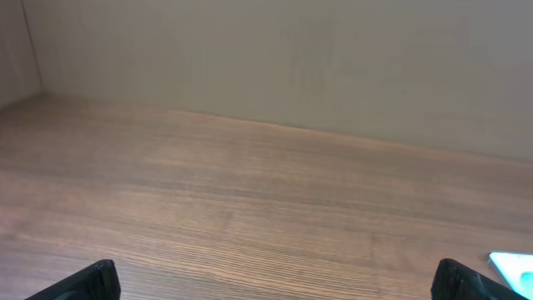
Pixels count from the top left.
Prompt: How far is the phone laterally from where the fingertips are? I need it in centimeters.
Response: 27 centimetres to the right

Prompt: Quick check: fingertips to the phone, along the approach axis, how far? I need it in centimeters.
Response: 18 centimetres

